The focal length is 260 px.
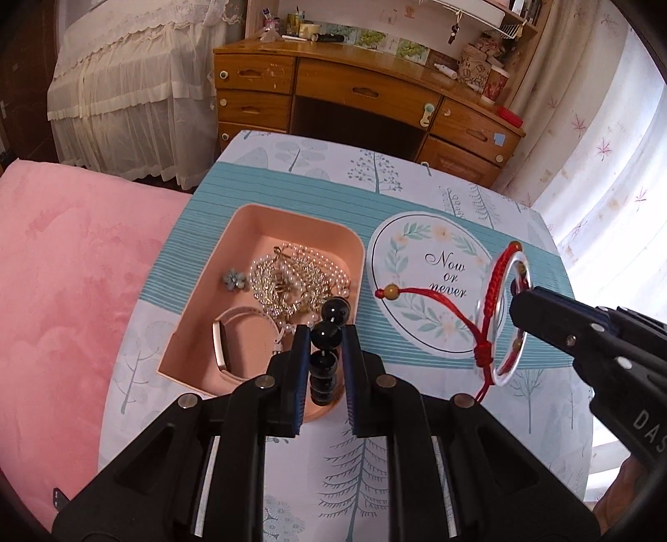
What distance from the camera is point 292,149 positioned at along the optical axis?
380 millimetres

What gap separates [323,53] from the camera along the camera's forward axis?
0.67m

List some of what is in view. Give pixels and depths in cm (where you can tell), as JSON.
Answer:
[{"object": "pink bed", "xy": [63, 271]}, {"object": "pink tray", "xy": [354, 250], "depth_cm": 24.6}, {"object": "wooden desk", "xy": [354, 83], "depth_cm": 70.9}, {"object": "black bead bracelet", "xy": [327, 334]}, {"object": "white band", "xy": [221, 346]}]

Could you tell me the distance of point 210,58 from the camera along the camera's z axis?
70.2 cm

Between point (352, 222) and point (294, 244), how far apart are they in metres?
0.08

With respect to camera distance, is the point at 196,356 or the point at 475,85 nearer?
the point at 196,356

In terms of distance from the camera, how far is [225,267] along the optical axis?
0.741 feet

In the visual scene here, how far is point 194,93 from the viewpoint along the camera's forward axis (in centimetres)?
77.1

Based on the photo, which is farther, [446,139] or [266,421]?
[446,139]

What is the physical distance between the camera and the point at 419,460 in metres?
0.04

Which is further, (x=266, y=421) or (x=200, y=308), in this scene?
(x=200, y=308)

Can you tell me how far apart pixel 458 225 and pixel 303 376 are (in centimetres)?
35.1

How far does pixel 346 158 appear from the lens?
390mm

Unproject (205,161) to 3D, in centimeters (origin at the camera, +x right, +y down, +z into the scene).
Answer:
(-58.5, -48.2, 106.2)

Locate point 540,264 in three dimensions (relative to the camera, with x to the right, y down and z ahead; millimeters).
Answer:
(387, 4, 346)

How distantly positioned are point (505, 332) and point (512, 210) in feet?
0.97

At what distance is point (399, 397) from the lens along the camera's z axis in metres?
0.07

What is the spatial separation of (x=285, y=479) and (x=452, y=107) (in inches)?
39.40
